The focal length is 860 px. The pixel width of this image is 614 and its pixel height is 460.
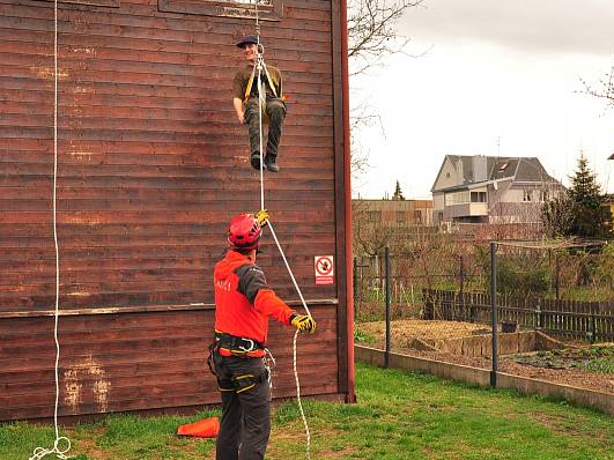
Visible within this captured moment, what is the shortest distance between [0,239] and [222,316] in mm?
4108

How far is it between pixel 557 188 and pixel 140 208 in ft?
102

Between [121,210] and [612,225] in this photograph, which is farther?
[612,225]

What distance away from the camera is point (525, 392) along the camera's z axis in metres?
11.5

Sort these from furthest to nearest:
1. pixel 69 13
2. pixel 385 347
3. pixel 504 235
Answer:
pixel 504 235 → pixel 385 347 → pixel 69 13

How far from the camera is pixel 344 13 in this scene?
11102 millimetres

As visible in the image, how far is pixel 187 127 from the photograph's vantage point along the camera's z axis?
10.3 m

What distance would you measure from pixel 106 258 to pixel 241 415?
13.1ft

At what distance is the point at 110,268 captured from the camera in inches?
390

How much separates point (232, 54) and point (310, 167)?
1672mm

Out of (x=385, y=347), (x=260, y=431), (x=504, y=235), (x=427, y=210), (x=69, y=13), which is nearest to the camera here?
(x=260, y=431)

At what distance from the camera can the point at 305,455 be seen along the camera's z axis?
8333mm

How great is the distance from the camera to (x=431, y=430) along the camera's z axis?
371 inches

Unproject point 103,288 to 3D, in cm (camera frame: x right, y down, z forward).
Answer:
(-233, 67, 987)

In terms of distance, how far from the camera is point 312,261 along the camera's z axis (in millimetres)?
10812

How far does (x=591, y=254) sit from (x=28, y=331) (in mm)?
12684

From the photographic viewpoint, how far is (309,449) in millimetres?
8240

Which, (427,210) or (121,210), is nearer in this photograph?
(121,210)

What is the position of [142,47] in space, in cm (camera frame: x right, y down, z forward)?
(-193, -214, 1014)

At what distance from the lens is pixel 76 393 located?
9732 millimetres

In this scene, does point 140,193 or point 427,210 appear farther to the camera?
point 427,210

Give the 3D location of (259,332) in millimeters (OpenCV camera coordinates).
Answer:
(-355, 766, 6448)

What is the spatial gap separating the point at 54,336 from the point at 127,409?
1.19 meters
